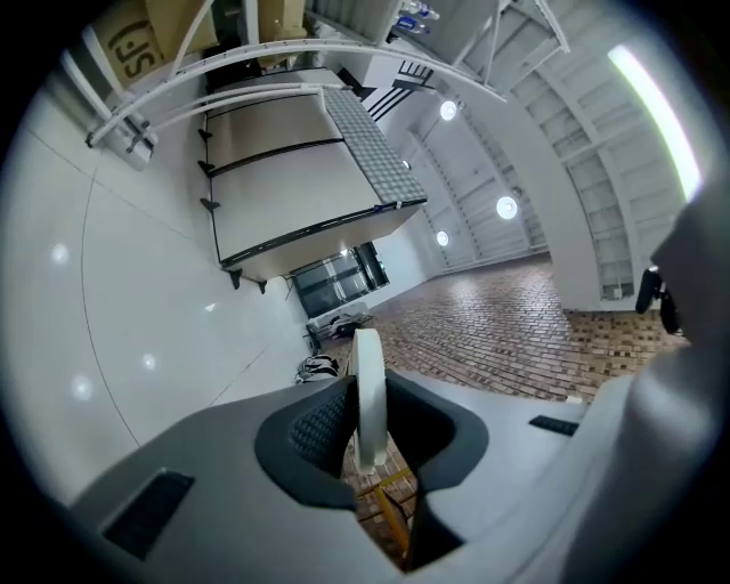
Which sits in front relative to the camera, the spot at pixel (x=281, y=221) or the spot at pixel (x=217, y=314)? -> spot at pixel (x=217, y=314)
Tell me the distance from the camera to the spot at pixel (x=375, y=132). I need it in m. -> 1.500
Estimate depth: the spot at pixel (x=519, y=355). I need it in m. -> 1.071
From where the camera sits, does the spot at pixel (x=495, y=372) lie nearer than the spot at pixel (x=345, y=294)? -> yep
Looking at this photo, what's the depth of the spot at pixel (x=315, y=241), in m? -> 1.365
